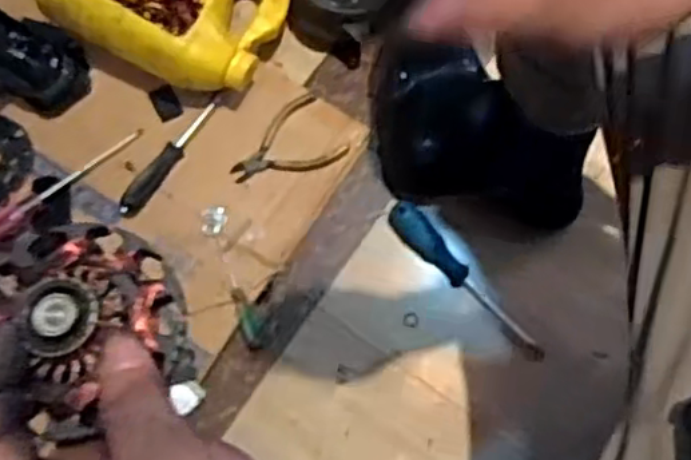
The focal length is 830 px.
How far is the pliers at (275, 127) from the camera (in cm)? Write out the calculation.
Edge pixels: (232, 166), (320, 97)
True span parallel to the image plane ~ 11.3 cm
Span in the image = sqrt((320 - 232)**2 + (166 - 97)**2) = 112 px
Depth = focal length * true span / span in the image = 830 * 11.3 / 112 = 83.7 cm
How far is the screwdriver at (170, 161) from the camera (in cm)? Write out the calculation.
Edge pixels: (214, 96), (122, 216)
True span parallel to the image plane ~ 15.2 cm
Span in the image = sqrt((214 - 122)**2 + (216 - 96)**2) = 151 px
Depth = focal length * true span / span in the image = 830 * 15.2 / 151 = 83.5 cm
